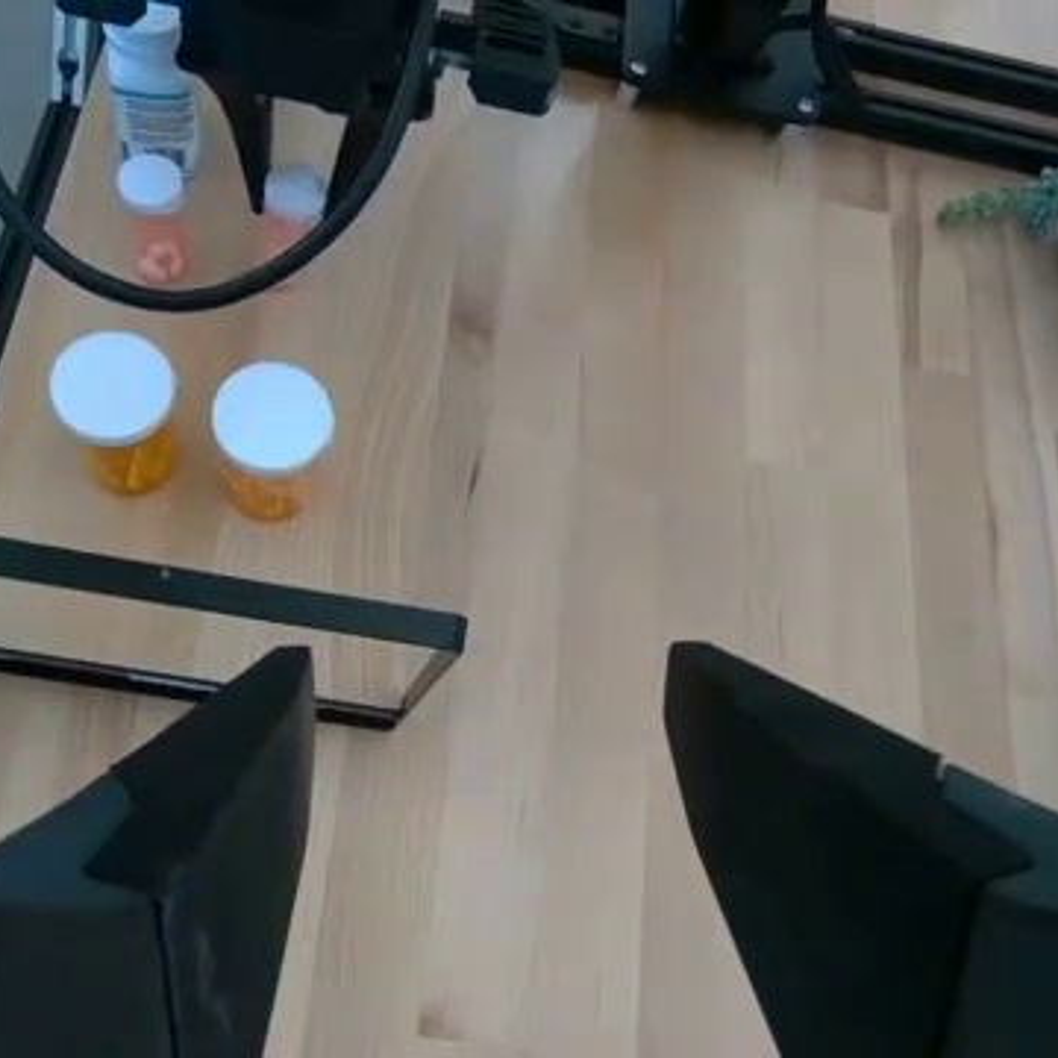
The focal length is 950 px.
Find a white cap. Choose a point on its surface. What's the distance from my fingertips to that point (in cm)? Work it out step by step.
Where the fingertips would meet: pixel (498, 676), depth: about 10.9 cm
White cap: pixel (116, 380), depth: about 35.2 cm
Ahead = object depth - fingertip depth = 35.2 - 10.9 = 24.3 cm
Right of the fingertips: about -11.9 cm
Down from the fingertips: about -6.9 cm
Distance = sqrt(ahead^2 + right^2 + down^2) = sqrt(24.3^2 + (-11.9)^2 + (-6.9)^2) = 27.9 cm
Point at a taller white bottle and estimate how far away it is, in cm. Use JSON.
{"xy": [154, 89], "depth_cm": 41.2}
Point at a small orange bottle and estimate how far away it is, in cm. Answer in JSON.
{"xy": [148, 174], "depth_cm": 39.2}
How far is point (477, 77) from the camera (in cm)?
34.1
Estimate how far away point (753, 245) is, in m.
0.56
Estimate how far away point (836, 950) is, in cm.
7.2
